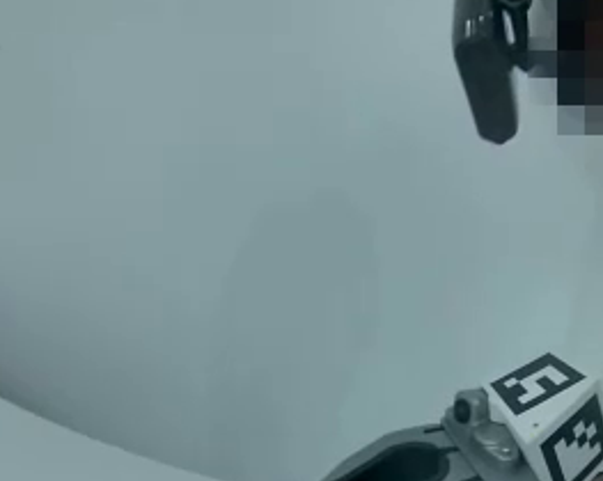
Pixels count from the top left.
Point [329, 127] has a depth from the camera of 0.441 m.
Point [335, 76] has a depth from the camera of 0.437 m.
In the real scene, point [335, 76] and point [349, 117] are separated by 0.054 m, point to point.
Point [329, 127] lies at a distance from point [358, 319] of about 0.263 m.
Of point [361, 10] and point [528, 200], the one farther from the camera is point [528, 200].
